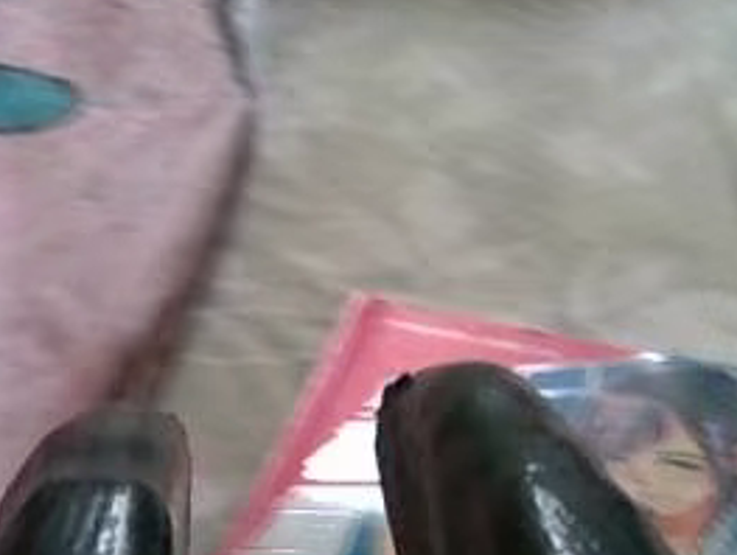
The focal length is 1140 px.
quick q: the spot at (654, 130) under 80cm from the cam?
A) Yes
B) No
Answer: A
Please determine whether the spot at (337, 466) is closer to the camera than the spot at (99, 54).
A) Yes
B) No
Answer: A
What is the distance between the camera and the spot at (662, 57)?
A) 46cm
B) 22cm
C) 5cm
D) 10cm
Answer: A
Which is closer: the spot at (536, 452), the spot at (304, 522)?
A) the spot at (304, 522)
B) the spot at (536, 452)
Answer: B
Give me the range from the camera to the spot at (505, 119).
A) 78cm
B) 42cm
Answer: B
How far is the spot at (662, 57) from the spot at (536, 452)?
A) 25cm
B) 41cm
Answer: B
